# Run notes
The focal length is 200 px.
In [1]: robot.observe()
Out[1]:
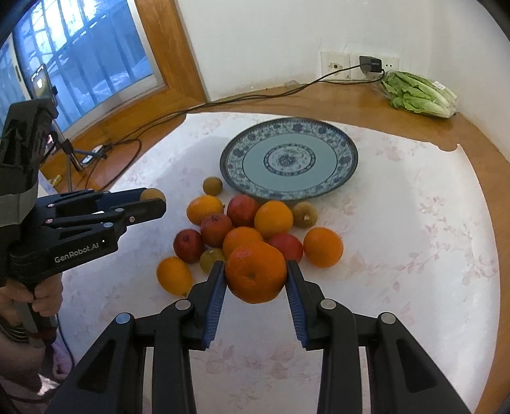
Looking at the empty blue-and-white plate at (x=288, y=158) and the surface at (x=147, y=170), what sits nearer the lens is the empty blue-and-white plate at (x=288, y=158).
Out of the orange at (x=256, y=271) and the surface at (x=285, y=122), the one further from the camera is the surface at (x=285, y=122).
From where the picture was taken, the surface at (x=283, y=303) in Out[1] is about 154 millimetres away.
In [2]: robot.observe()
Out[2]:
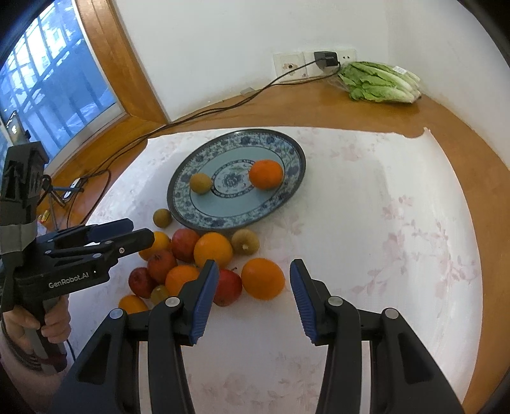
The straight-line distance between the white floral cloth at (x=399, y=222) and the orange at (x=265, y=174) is 145 millimetres.
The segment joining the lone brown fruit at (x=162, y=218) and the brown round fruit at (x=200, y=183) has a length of 63 millimetres.
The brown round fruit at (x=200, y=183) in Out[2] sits 226 millimetres from the camera.
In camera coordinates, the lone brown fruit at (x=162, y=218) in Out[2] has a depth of 216 millimetres.
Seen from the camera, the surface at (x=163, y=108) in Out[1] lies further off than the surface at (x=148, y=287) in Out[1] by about 317 millimetres.
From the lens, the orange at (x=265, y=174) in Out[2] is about 197 millimetres away.
